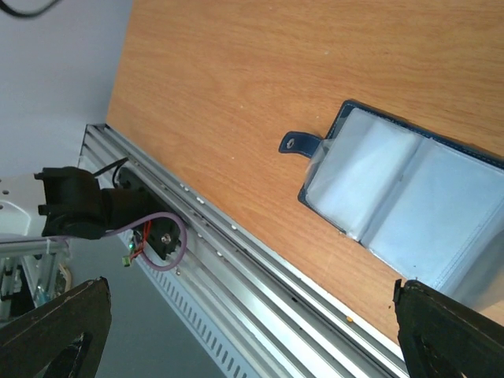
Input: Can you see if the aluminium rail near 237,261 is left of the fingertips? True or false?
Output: True
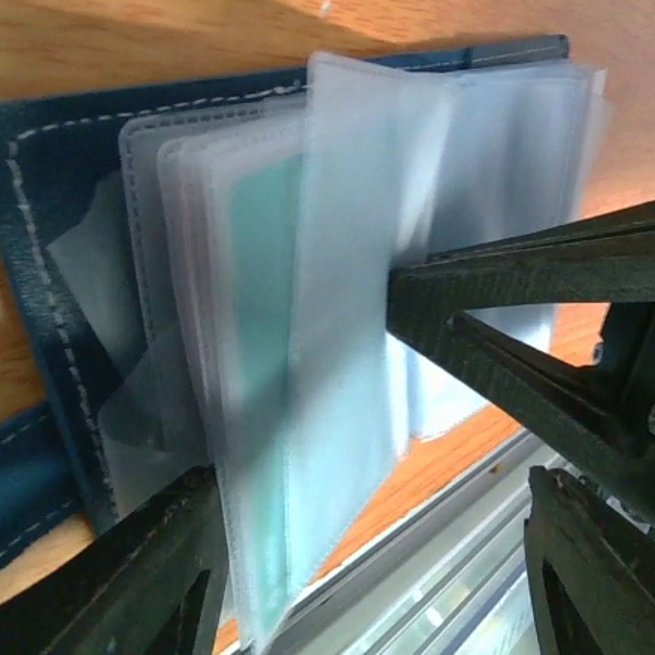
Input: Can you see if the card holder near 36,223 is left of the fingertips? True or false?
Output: True
